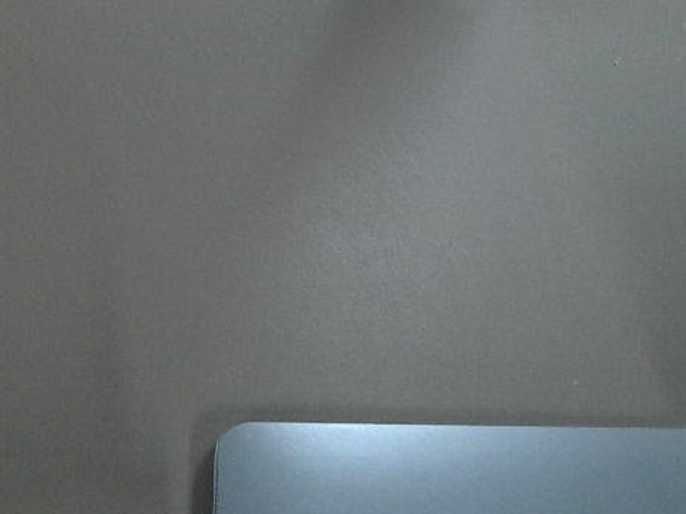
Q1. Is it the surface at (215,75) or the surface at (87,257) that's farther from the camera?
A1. The surface at (215,75).

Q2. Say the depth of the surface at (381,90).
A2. 319 mm.

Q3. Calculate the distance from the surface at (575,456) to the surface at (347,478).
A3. 94 mm.

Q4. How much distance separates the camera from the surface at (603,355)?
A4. 299 mm.

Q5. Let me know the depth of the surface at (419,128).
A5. 317 mm.

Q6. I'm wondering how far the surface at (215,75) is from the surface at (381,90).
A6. 77 mm.

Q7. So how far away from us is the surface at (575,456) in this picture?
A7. 267 mm.

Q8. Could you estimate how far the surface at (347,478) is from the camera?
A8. 236 mm.

